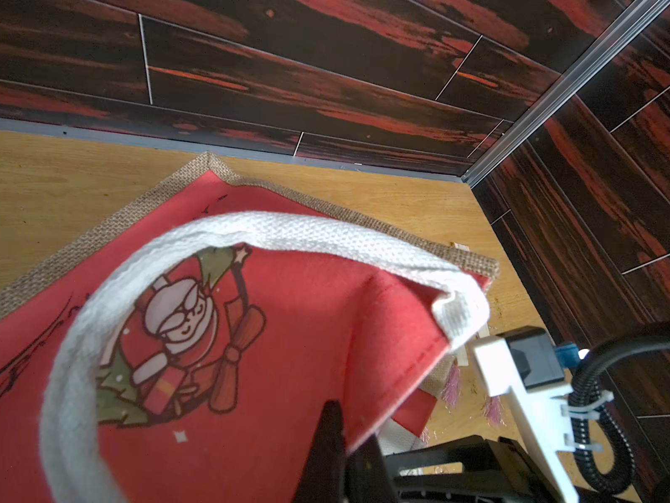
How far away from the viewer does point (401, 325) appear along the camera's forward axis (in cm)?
10.4

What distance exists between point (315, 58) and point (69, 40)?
0.272m

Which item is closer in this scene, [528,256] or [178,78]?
[178,78]

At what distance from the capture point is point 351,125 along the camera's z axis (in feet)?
1.660

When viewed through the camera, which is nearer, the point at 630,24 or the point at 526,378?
the point at 526,378

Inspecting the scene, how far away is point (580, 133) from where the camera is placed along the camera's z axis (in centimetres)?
55.4

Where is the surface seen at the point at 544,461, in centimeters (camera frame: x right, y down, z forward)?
(11.1, 10.4, 14.6)

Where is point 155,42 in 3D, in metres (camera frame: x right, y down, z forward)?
(-0.205, -0.224, 0.328)

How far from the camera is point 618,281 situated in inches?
20.26

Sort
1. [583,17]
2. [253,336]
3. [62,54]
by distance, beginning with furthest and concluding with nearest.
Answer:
[583,17] > [62,54] > [253,336]

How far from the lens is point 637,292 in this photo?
19.43 inches

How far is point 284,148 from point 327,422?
1.606ft

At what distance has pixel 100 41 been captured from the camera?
1.039 ft

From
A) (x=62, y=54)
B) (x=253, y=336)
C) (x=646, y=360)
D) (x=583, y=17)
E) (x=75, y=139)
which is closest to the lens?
(x=253, y=336)

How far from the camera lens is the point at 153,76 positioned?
0.360 m

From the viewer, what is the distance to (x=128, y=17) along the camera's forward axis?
30.6cm

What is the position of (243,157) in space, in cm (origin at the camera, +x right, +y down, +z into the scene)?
(-15.1, -14.6, 47.4)

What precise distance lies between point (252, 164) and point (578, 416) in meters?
0.471

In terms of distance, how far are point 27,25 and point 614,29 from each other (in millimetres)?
826

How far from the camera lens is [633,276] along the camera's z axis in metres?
0.496

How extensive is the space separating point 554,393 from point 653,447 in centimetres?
62.1

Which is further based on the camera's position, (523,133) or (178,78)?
(523,133)

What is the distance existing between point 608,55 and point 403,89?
39.3 centimetres
